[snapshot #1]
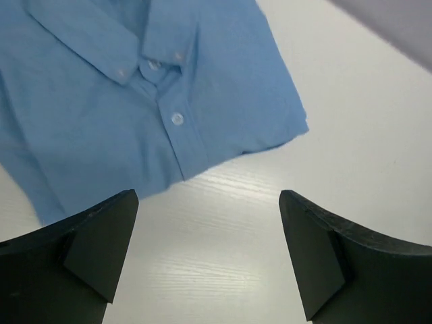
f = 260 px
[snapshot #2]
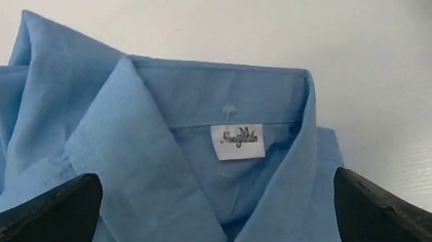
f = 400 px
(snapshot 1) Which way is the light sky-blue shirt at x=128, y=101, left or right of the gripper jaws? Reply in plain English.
Looks like left.
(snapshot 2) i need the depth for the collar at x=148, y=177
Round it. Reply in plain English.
Somewhere near 17 centimeters.
